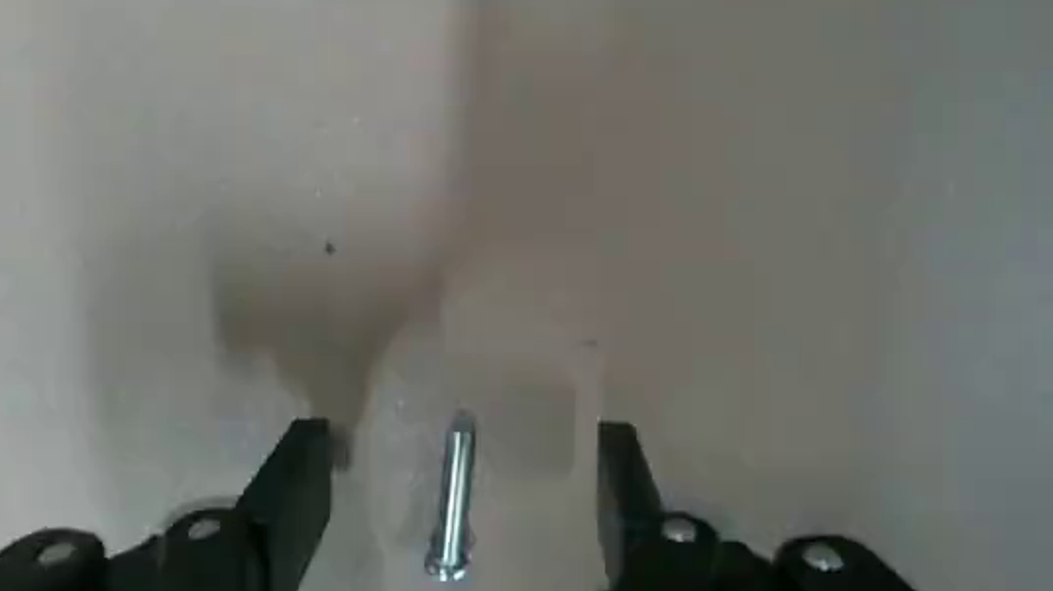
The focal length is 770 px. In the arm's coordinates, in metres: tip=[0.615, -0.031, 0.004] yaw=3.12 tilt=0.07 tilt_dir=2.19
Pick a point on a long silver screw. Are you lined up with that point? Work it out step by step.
Long silver screw: at (450, 499)
Going straight down, the gripper lands at: (467, 433)
Error right in the picture ≈ -0.004 m
Error up in the picture ≈ -0.015 m
Picture right, in the arm's axes = (cos(yaw), sin(yaw)) = (cos(3.12), sin(3.12)) = (-1.000, 0.022)
Picture up, in the arm's axes = (-sin(yaw), cos(yaw)) = (-0.022, -1.000)
Move = error right * picture right + error up * picture up = -0.004 * (-1.000, 0.022) + (-0.015) * (-0.022, -1.000) = (0.004, 0.015) m
Goal = tip + move = (0.615, -0.031) + (0.004, 0.015) = (0.619, -0.016) m
Distance to move = sqrt(0.004^2 + 0.015^2) = 0.016 m
Lined up (within 0.02 m)? 0.016 < 0.02, so yes
